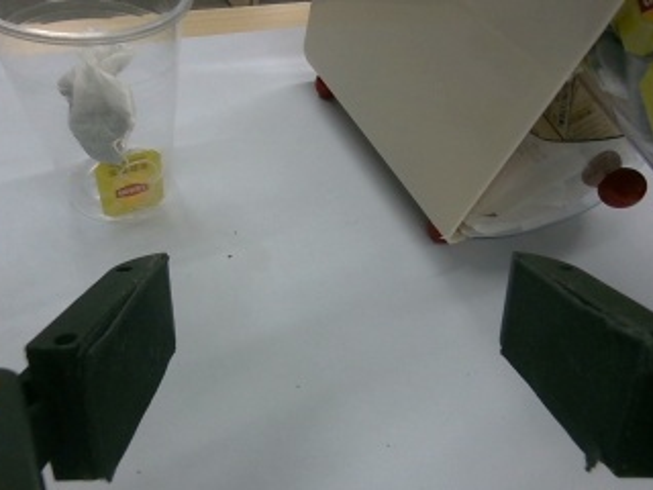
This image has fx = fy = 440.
Operator: Which one is more in the foreground, the point at (574,364) or the yellow tag at pixel (131,184)?
1: the yellow tag at pixel (131,184)
2: the point at (574,364)
Robot: 2
Operator: How much distance separates the camera from the point at (243,107)?
1: 13.1 centimeters
2: 3.2 centimeters
3: 26.5 centimeters
4: 6.5 centimeters
Robot: 3
Operator: how much deeper in the frame is the point at (360,164) than the point at (368,58)
1: 3.5 centimeters
2: 5.6 centimeters
3: 9.0 centimeters
4: 14.5 centimeters
Robot: 1
Operator: please estimate depth for the point at (72,427)
1: 6.4 centimeters
2: 4.0 centimeters
Robot: 1
Operator: Find the depth of the point at (633,341).
1: 4.2 centimeters
2: 6.8 centimeters
3: 10.8 centimeters
Robot: 2
Operator: If I'm looking through this camera, how far away is the point at (252,411)?
1: 10.7 centimeters
2: 36.2 centimeters
3: 24.1 centimeters
4: 16.1 centimeters
Robot: 4
